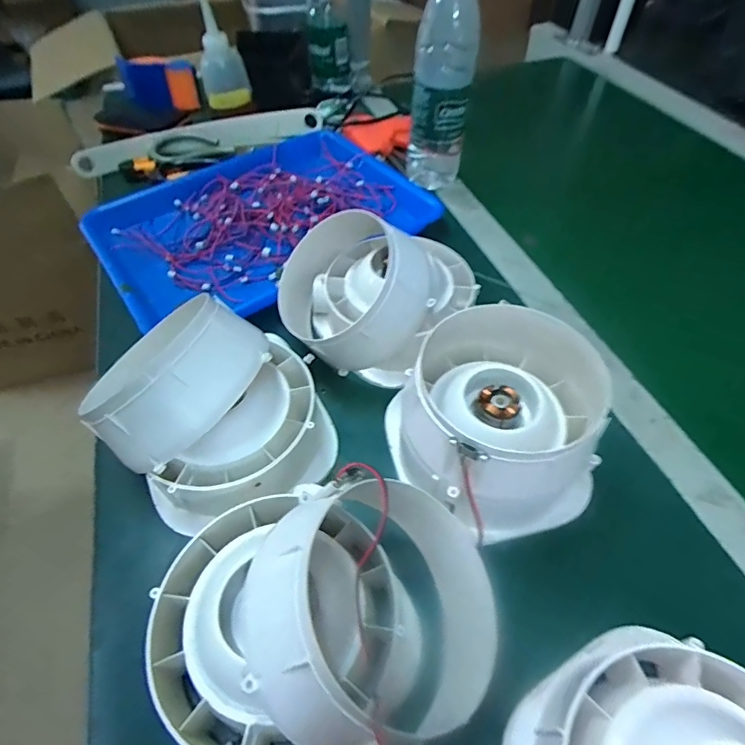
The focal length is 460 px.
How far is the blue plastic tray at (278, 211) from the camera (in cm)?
52.1
